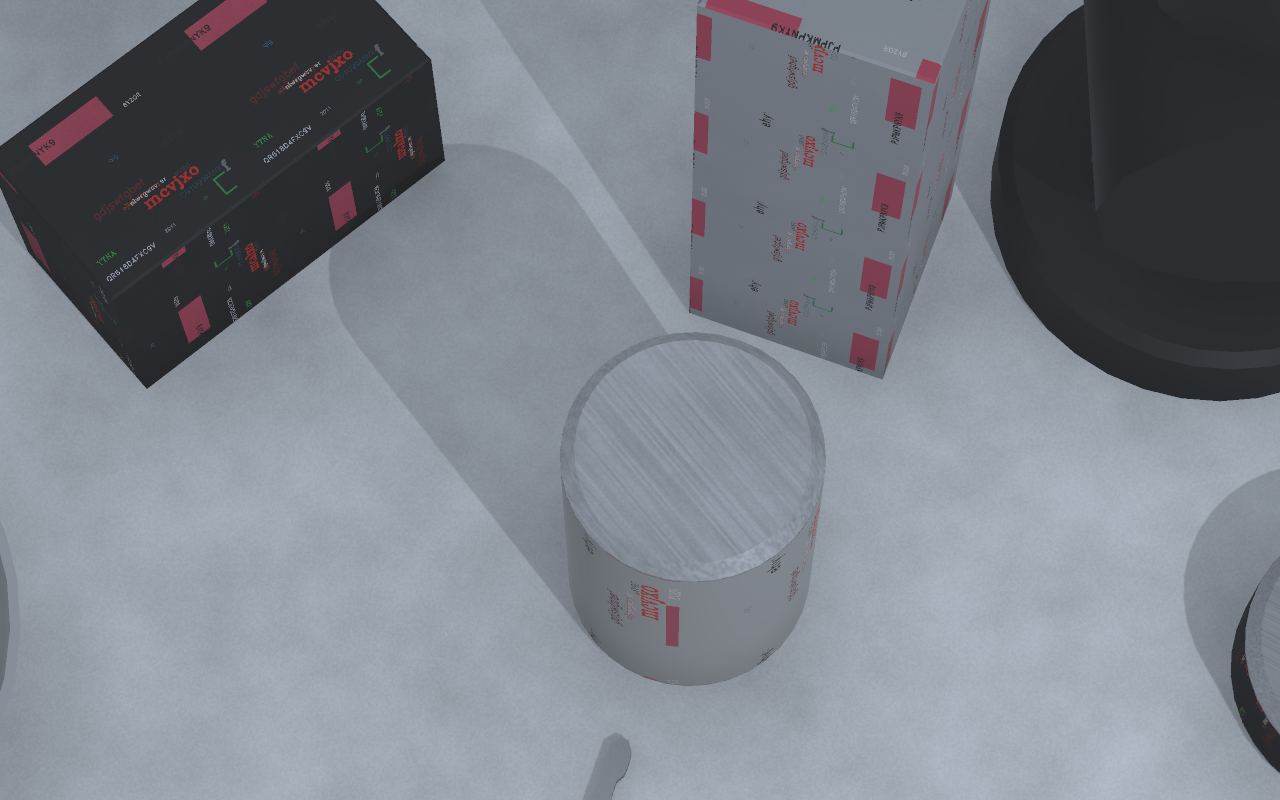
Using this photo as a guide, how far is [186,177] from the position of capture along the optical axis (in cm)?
99.1

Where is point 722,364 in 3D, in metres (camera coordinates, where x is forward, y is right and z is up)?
(0.929, 0.023, 0.010)

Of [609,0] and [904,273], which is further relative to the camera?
[609,0]

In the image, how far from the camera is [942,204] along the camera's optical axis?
3.405ft

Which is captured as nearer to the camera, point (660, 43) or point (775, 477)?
point (775, 477)

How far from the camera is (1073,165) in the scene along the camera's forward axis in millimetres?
1033

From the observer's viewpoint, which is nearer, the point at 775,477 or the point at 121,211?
the point at 775,477

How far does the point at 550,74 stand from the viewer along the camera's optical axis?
1.084 metres

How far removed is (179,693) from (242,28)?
0.203 m

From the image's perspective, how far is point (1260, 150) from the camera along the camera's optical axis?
0.896m

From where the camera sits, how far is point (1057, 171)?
103.2 cm

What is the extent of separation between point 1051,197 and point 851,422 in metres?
0.094

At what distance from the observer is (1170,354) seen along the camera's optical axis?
1.013 meters

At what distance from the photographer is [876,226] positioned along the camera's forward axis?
0.943 m

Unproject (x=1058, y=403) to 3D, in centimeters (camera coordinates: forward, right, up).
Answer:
(104.2, 13.1, -0.1)

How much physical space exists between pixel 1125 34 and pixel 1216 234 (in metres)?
0.067

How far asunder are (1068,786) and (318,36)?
0.320 meters
